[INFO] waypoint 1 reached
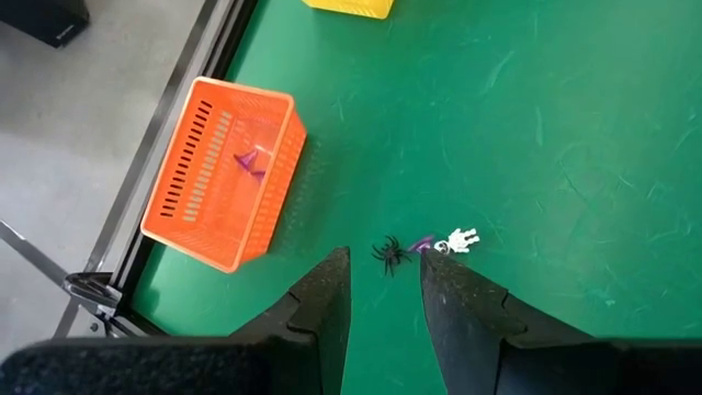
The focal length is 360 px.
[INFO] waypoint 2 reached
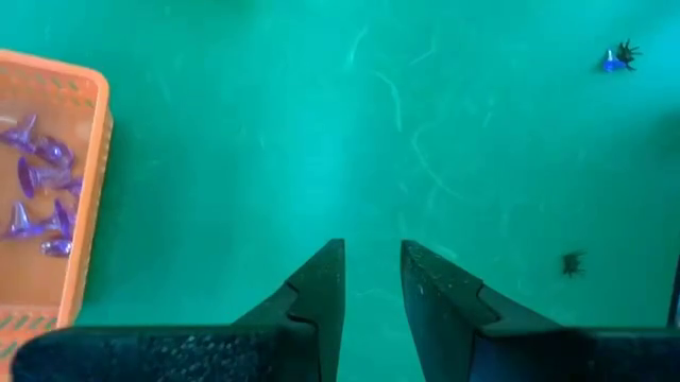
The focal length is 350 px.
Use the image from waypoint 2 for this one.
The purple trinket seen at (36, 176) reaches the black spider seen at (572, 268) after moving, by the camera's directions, 415 mm right, 86 mm down and 144 mm forward.
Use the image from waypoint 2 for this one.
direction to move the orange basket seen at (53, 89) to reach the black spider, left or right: right
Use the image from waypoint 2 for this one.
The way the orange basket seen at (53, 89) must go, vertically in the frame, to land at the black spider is down.
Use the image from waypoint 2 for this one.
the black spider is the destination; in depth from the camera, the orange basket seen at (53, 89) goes farther
